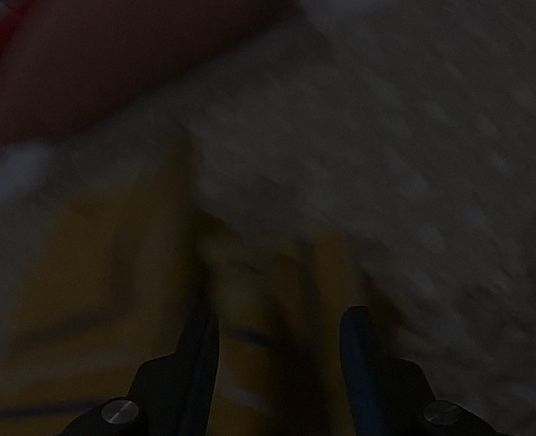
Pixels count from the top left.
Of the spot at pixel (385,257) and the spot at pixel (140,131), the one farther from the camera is the spot at pixel (140,131).
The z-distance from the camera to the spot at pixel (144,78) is 50.0 cm.
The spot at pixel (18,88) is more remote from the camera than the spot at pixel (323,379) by 31.2 cm.
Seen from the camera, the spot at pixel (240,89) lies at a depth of 43.8 cm.
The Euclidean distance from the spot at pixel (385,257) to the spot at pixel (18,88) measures 45.9 cm.
